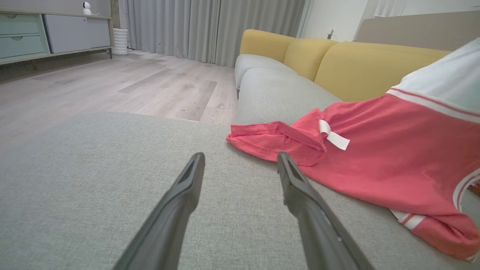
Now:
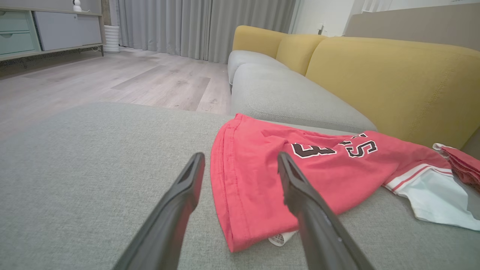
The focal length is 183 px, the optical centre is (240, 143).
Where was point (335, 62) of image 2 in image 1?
[346, 69]
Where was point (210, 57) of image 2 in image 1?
[217, 61]
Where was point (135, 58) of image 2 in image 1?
[143, 61]
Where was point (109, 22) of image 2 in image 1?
[118, 25]
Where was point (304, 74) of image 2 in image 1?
[313, 79]
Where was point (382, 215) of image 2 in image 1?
[413, 257]
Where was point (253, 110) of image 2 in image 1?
[262, 119]
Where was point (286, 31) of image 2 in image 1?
[294, 35]
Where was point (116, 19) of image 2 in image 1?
[125, 22]
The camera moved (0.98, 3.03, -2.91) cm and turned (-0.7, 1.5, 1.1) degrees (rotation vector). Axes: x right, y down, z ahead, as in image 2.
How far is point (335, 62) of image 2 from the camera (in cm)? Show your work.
Same point in image 1: (346, 69)
Lens distortion: small
Corrected for the turn = (346, 69) rotated by (0.7, -1.5, -1.1) degrees = (339, 66)
Parallax in x = 339 - 335 = 4 px, too small to triangulate
Depth by eye ≈ 118.3 cm
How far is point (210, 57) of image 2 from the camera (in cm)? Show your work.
Same point in image 1: (217, 61)
Lens distortion: small
Corrected for the turn = (217, 61) rotated by (0.7, -1.5, -1.1) degrees = (210, 58)
Parallax in y = 58 - 57 = 1 px, too small to triangulate
Depth by eye ≈ 346.3 cm
